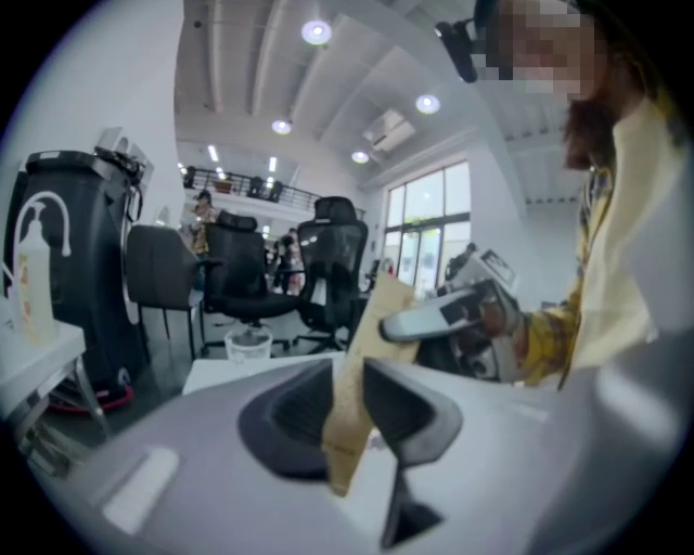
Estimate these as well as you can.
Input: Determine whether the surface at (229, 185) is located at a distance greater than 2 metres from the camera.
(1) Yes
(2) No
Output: 1
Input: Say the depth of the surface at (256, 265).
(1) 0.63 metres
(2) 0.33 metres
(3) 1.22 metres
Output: 3
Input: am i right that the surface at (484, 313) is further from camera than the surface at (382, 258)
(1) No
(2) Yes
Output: 1
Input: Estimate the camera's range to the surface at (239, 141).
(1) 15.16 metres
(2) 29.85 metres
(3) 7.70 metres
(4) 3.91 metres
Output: 4
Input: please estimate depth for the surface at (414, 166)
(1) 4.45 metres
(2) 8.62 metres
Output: 1
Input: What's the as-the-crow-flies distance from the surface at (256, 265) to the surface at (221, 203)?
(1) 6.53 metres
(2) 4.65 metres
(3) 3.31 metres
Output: 2
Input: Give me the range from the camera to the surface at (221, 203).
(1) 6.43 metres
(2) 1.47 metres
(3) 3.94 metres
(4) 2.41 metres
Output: 3
